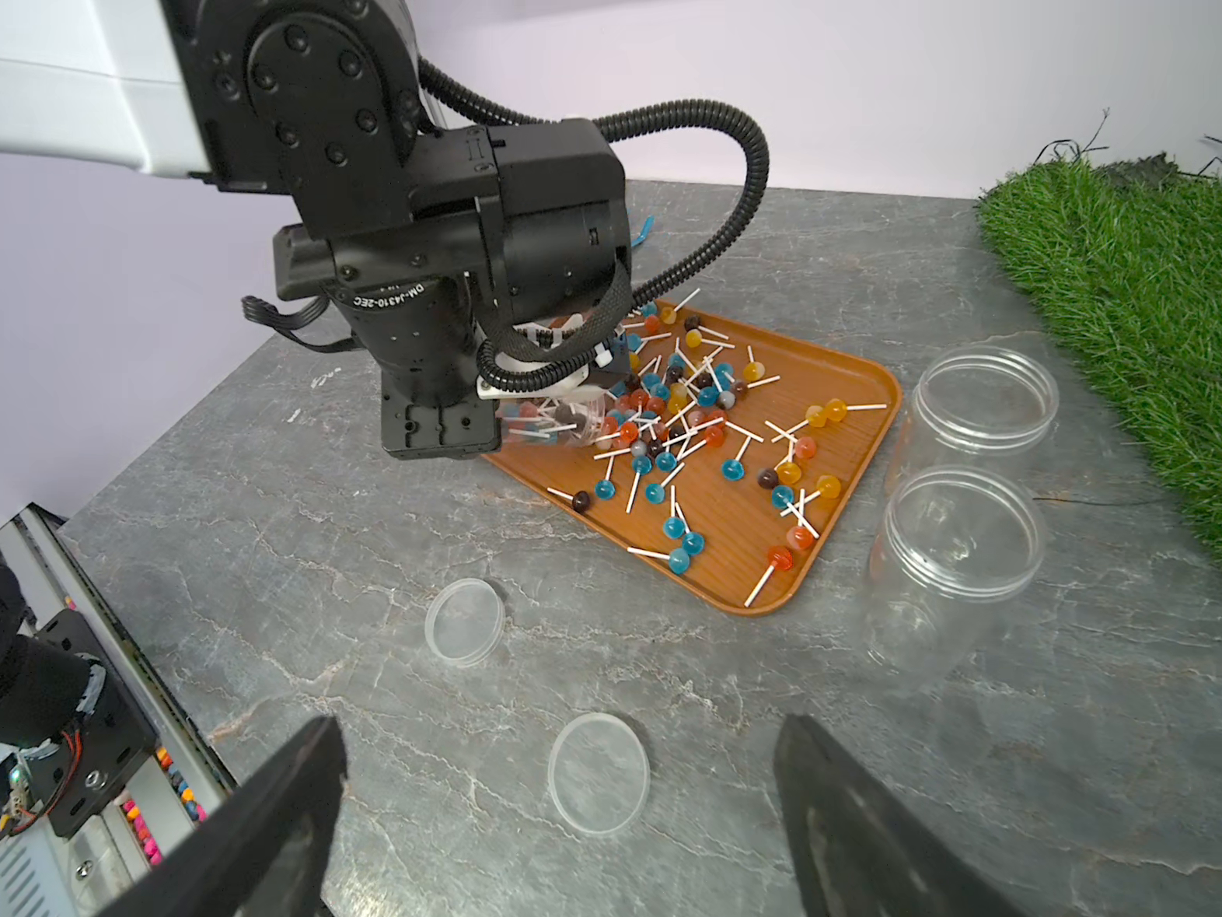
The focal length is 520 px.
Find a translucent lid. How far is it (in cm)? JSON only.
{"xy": [600, 766], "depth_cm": 29.5}
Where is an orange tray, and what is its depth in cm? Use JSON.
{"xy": [730, 510], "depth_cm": 36.6}
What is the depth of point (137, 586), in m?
0.48
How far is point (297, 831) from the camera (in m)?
0.08
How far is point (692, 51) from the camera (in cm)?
56.2
